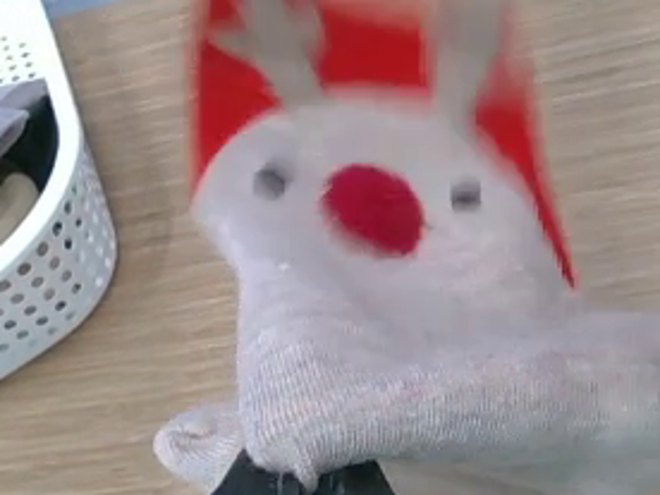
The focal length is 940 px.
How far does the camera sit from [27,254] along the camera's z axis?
395mm

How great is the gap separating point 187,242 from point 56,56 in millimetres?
110

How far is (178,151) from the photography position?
0.52m

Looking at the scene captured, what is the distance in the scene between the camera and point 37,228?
0.40 meters

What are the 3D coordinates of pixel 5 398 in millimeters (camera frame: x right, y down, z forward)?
(-161, 75, 459)

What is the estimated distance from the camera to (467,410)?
12.1 centimetres

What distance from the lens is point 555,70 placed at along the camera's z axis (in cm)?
47.2

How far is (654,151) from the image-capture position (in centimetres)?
42.5

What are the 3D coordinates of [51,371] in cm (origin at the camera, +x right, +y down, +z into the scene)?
(-13.8, 6.2, 46.1)

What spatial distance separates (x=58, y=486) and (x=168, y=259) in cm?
12.6

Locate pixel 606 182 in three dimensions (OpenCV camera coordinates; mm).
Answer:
(123, -28, 423)

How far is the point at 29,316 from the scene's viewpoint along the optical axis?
431 millimetres

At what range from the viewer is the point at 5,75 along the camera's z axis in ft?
2.01

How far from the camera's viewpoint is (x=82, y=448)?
16.84 inches
